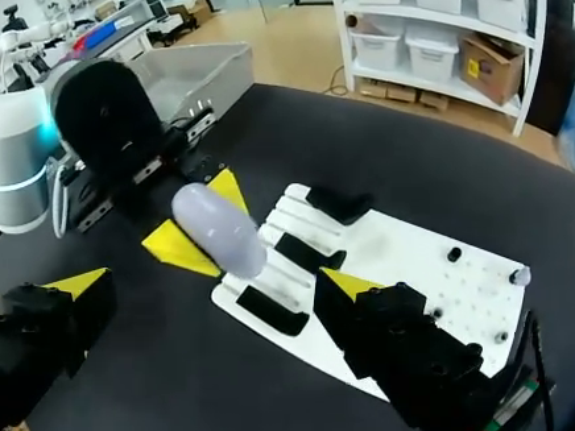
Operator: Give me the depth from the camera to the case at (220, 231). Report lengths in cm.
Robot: It's about 11.6 cm away.
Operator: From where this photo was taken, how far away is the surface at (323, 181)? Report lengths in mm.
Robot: It's 323 mm away.
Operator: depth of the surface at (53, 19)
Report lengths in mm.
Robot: It's about 2091 mm away.
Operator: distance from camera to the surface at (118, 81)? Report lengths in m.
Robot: Around 0.143 m.
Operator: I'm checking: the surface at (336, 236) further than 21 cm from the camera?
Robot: Yep.
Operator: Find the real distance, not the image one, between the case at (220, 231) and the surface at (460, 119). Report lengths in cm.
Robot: It's about 169.5 cm.
